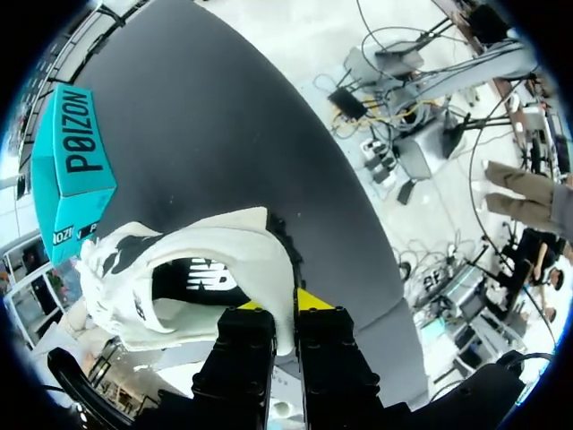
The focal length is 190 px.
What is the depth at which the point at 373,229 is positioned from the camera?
31.2cm

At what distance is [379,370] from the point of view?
0.425 meters

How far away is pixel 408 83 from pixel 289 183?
880 mm

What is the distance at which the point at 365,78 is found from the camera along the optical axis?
697 millimetres

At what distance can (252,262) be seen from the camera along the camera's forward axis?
101 millimetres

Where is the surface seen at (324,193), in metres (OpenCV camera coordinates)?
(0.060, -0.041, 0.297)

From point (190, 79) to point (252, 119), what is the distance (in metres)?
0.163

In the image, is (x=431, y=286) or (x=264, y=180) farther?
(x=431, y=286)

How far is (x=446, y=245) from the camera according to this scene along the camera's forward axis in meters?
1.145

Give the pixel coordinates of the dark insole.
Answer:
(201, 280)

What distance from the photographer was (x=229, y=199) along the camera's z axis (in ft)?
0.972

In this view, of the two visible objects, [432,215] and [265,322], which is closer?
[265,322]

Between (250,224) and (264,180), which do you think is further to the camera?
(264,180)

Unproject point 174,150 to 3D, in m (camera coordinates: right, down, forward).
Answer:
(-0.199, -0.123, 0.275)

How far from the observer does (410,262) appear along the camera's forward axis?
116.5cm

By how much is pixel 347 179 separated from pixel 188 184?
0.878ft

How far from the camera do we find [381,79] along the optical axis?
2.093 feet

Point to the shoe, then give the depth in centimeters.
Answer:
(225, 260), 9.9 centimeters

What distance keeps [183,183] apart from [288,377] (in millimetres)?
542
